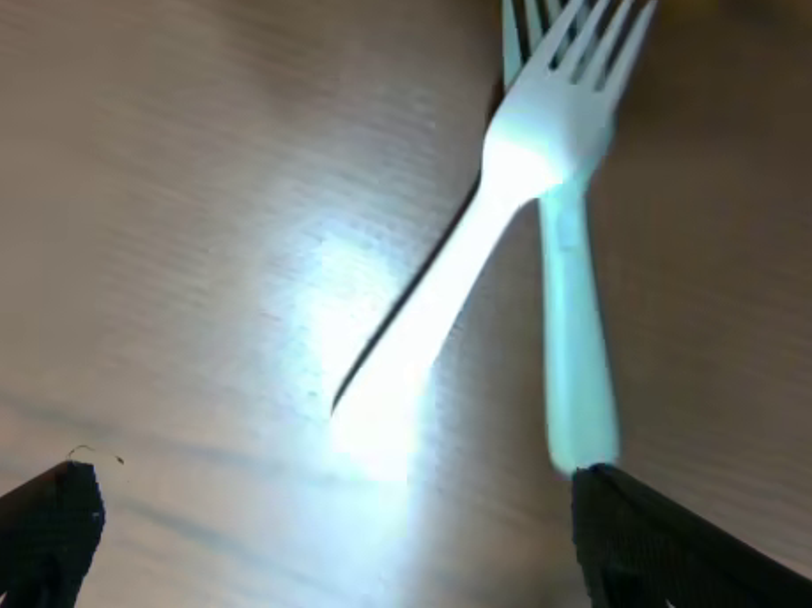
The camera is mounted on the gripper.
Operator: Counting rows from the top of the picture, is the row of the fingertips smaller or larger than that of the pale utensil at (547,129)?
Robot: larger
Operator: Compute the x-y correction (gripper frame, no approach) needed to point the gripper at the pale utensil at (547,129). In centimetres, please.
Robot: right 5.8 cm and up 4.4 cm
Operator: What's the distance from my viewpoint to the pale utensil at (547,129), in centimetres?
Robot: ~14.9 cm
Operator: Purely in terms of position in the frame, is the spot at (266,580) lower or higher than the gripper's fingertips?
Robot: lower
